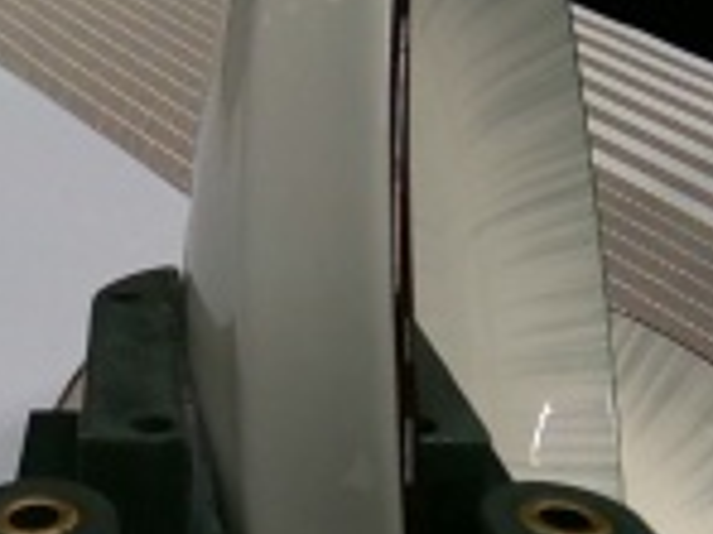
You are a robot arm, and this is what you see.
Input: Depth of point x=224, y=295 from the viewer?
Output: 8.4 centimetres or so.
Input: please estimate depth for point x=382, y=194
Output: About 7.8 centimetres from the camera.
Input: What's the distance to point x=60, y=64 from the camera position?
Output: Roughly 40.0 centimetres from the viewpoint.
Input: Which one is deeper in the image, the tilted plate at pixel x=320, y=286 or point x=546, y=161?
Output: The farther one is point x=546, y=161.
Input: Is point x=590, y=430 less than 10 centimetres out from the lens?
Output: No.
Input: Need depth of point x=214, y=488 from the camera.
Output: About 8.6 centimetres from the camera.
